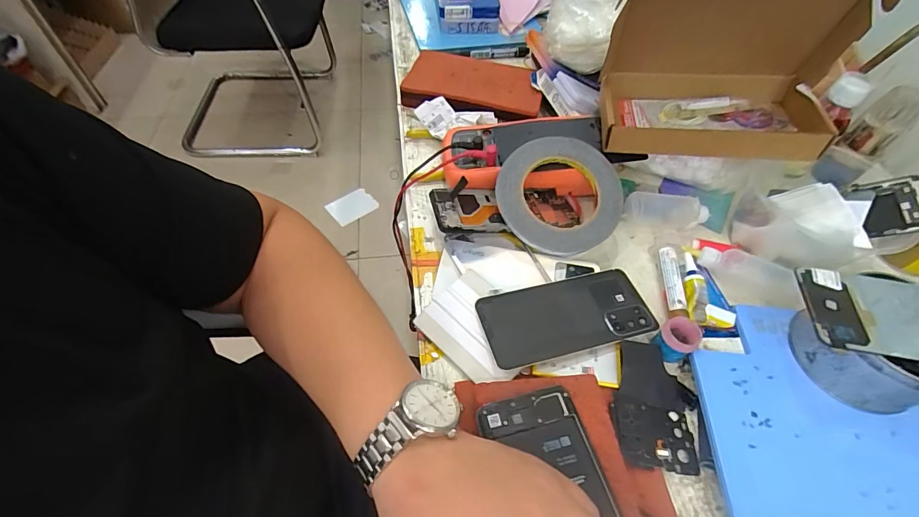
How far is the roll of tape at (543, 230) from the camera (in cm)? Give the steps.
Edges: (495, 197), (624, 198)
Real size ≈ 13.0 cm
Apparent size = √((624 - 495)² + (198 - 197)²) = 129 px
Focal length ≈ 420 px
Distance from the camera = focal length × real size / apparent size = 420 × 13.0 / 129 = 42.3 cm
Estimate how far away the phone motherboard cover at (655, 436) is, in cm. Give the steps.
Edges: (616, 436), (693, 436)
Real size ≈ 6.1 cm
Apparent size = 693 - 616 = 77 px
Distance from the camera = focal length × real size / apparent size = 420 × 6.1 / 77 = 33.3 cm
